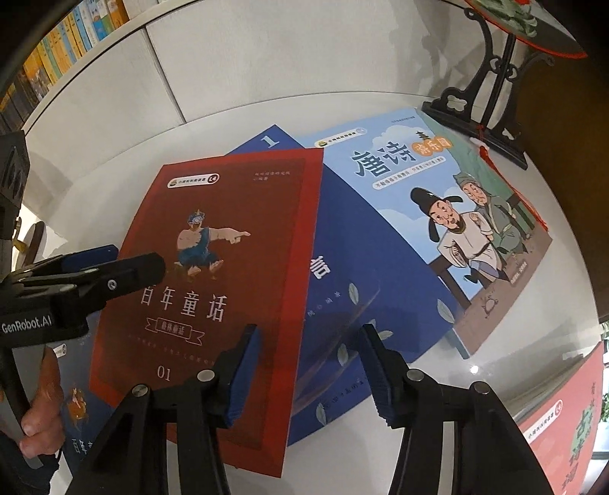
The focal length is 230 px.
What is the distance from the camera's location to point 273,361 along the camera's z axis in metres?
0.12

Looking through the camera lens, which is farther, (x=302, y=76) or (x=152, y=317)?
(x=302, y=76)

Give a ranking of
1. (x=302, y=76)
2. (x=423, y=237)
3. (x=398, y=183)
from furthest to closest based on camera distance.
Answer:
(x=302, y=76)
(x=398, y=183)
(x=423, y=237)

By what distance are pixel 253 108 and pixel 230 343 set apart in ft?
0.89

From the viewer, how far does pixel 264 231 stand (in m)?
0.15

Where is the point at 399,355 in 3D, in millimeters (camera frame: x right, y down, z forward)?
(38, 35, 86)

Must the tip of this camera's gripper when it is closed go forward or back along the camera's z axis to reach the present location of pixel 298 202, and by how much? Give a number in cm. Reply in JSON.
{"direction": "forward", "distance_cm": 2.5}

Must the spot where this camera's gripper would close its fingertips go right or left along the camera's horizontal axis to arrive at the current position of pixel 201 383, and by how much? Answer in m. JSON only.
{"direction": "left", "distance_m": 0.039}

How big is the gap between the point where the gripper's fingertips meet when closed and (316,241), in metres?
0.06

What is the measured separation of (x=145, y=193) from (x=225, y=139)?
10.5 cm

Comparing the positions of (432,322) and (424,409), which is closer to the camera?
(424,409)

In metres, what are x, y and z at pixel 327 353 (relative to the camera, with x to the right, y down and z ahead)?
(0.011, 0.045, 0.121)

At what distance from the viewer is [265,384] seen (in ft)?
0.37

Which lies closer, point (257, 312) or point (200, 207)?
point (257, 312)

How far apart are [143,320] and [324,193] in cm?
15.6

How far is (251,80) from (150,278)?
26.2cm

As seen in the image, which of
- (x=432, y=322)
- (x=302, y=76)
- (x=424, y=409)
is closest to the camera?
(x=424, y=409)

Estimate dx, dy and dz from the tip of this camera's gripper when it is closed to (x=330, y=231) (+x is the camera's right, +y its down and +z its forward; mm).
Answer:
(14, -61, 18)

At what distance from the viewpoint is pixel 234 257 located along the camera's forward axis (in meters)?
0.14

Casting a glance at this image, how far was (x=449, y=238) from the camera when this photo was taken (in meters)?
0.14

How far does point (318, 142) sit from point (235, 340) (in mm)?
173

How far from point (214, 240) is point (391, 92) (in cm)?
30.6

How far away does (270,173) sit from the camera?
0.550ft

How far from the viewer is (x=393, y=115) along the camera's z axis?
0.664 ft

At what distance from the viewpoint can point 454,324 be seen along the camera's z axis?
0.377 feet

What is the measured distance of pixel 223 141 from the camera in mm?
214

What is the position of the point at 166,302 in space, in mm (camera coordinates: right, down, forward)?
(-93, 22, 136)
